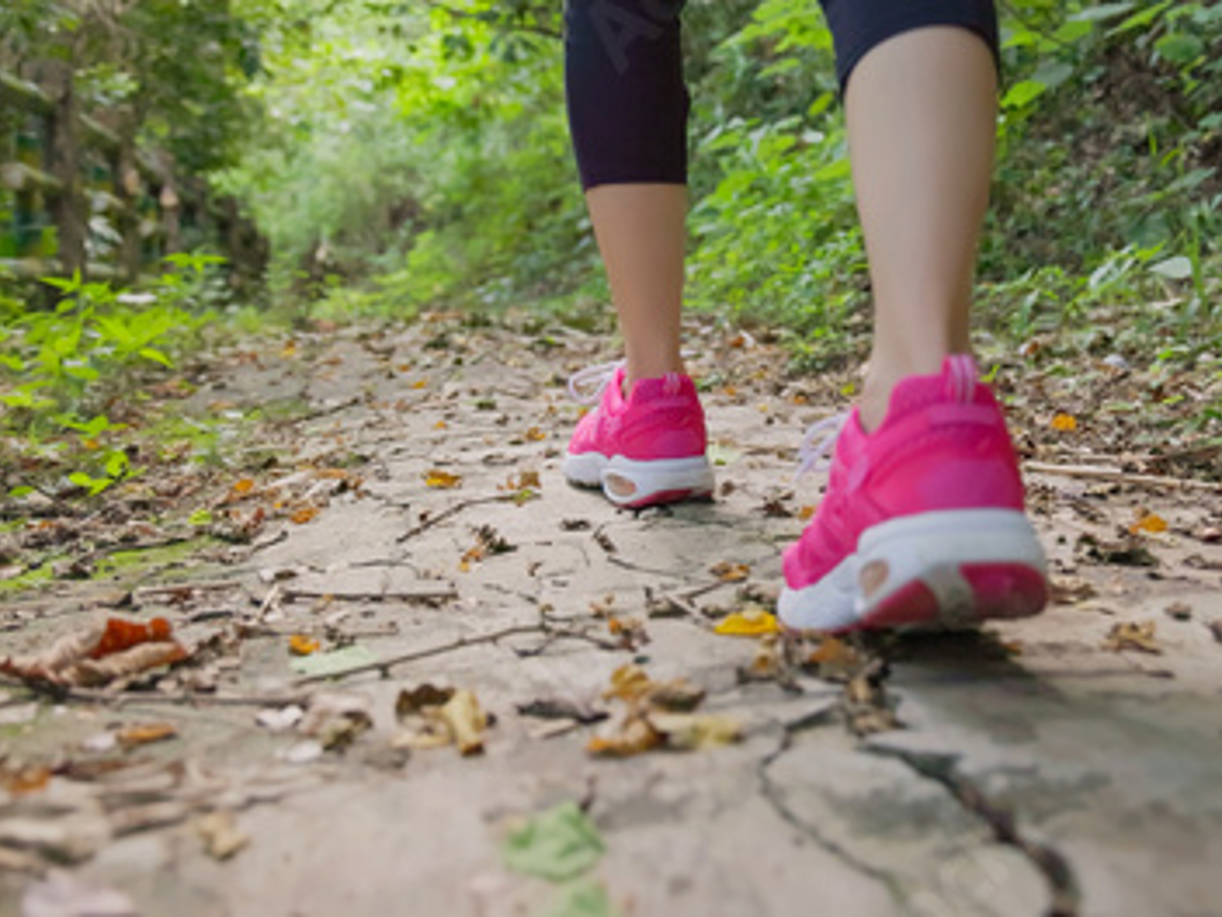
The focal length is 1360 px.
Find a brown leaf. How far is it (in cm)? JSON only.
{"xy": [126, 665], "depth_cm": 60.1}
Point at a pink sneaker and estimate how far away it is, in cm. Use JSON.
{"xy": [918, 519], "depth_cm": 53.4}
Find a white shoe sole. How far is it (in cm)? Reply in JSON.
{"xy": [928, 574], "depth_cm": 52.3}
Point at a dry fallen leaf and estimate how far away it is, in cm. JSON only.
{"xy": [98, 654], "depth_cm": 61.2}
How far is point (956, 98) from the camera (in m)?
0.571
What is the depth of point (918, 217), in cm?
56.8
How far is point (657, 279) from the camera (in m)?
0.864
